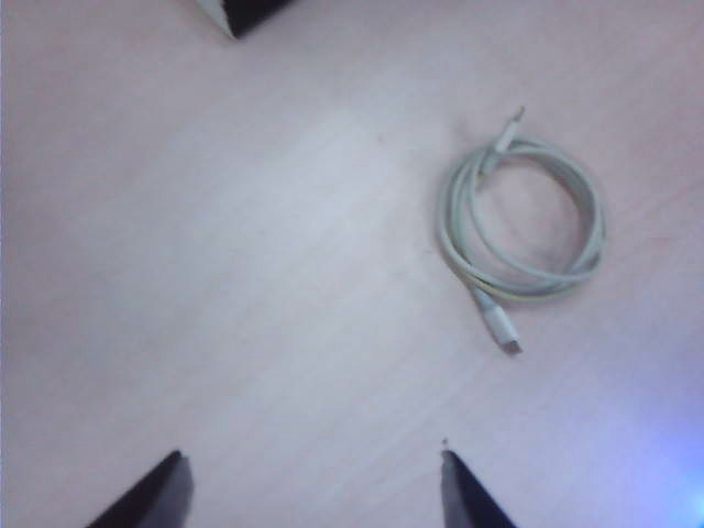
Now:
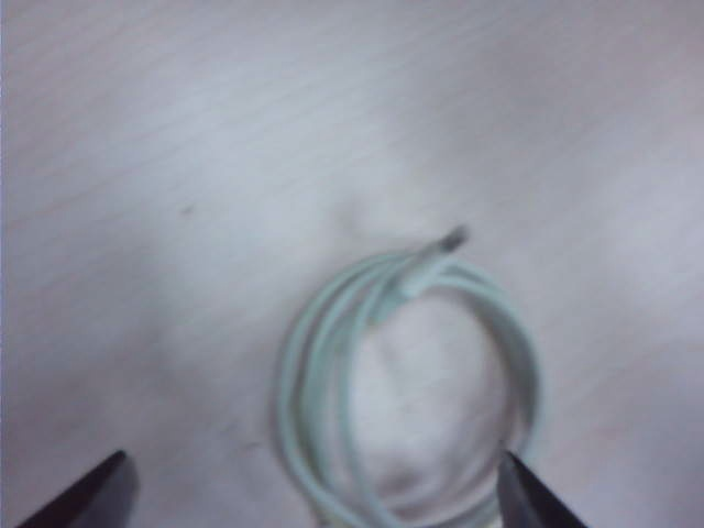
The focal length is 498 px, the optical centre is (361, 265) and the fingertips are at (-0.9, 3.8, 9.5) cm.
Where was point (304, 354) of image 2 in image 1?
[448, 199]
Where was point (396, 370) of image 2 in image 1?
[505, 209]
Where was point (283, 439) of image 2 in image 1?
[444, 244]
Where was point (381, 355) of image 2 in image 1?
[493, 201]
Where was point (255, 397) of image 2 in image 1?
[426, 228]
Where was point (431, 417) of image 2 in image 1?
[532, 235]
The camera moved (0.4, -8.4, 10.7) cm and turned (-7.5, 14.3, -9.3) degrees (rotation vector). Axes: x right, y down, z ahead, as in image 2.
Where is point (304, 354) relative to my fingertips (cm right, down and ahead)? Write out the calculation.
Match in image 1: (448, 199)
Lens distortion: small
Without the rotation = (448, 199) rotated by (7.5, -14.3, 9.3) degrees = (339, 138)
Disparity in y = 138 - 354 = -216 px
Pixels from centre = 138 - 265 = -127 px
Depth = (focal length * move down - pixels from centre * move ahead) / disparity = (498 * (-8.4) - (-127) * 10.7) / (-216) = (-4183.2 - (-1358.9)) / (-216) = -2824.3 / (-216) = 13.1 cm
Right of the camera = (x - centre x) * depth / focal length = (304 - 361) * 13.1 / 498 = -1.5 cm
Down from the camera = (y - centre y) * depth / focal length = (354 - 265) * 13.1 / 498 = 2.3 cm
From the fingertips = (right, down, depth) - fingertips = (-1.5, 2.3, 13.1) - (-0.9, 3.8, 9.5) = (-0.6, -1.5, 3.6) cm
Is that point where the fingertips would close? no
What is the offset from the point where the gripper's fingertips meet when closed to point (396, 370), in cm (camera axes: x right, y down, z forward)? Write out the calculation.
Match in image 1: (505, 209)
Lens distortion: small
Without the rotation = (505, 209) rotated by (7.5, -14.3, 9.3) degrees = (391, 159)
Disparity in y = 159 - 370 = -211 px
Pixels from centre = 159 - 265 = -106 px
Depth = (focal length * move down - pixels from centre * move ahead) / disparity = (498 * (-8.4) - (-106) * 10.7) / (-211) = (-4183.2 - (-1134.2)) / (-211) = -3049 / (-211) = 14.5 cm
Right of the camera = (x - centre x) * depth / focal length = (396 - 361) * 14.5 / 498 = 1.0 cm
Down from the camera = (y - centre y) * depth / focal length = (370 - 265) * 14.5 / 498 = 3.1 cm
From the fingertips = (right, down, depth) - fingertips = (1.0, 3.1, 14.5) - (-0.9, 3.8, 9.5) = (1.9, -0.7, 5.0) cm
Is that point where the fingertips would close? no
